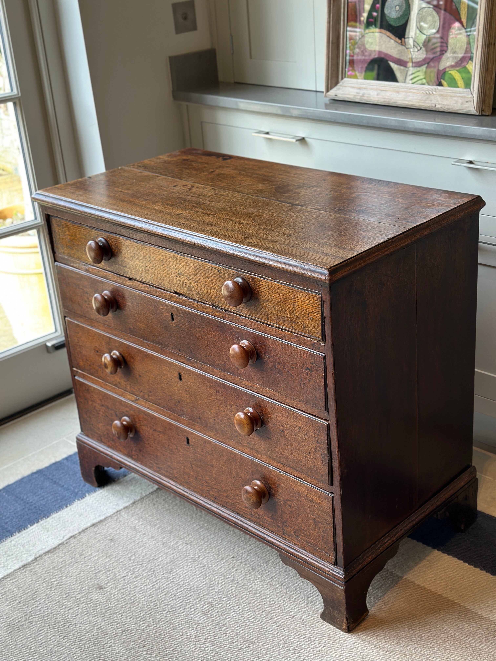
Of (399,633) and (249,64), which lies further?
(249,64)

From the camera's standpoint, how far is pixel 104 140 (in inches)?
91.2

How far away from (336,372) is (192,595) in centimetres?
73

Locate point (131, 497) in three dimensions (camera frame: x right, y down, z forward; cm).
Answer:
(-34, 48, 204)

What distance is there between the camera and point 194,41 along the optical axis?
2.47 m

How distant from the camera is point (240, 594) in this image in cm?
167

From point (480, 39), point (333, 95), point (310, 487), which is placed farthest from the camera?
point (333, 95)

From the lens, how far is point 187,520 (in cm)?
193

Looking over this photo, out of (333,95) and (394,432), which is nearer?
(394,432)

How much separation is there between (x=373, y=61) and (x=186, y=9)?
30.5 inches

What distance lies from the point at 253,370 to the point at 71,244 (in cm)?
63

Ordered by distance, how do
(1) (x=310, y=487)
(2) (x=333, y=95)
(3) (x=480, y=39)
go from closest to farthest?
1. (1) (x=310, y=487)
2. (3) (x=480, y=39)
3. (2) (x=333, y=95)

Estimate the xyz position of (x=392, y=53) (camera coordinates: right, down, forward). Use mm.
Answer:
(401, -771, 1960)

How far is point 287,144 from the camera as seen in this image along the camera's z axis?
2.18 metres

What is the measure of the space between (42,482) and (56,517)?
0.61ft

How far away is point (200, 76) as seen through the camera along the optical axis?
2488mm

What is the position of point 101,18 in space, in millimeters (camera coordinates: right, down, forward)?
(-456, -970, 2189)

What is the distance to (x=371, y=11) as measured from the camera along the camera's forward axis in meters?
1.96

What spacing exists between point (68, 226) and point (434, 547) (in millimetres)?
1214

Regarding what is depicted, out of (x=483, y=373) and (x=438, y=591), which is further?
(x=483, y=373)

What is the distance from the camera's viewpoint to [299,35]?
227 cm

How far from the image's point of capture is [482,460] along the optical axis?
6.76 feet

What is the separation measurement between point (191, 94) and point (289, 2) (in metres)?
0.43
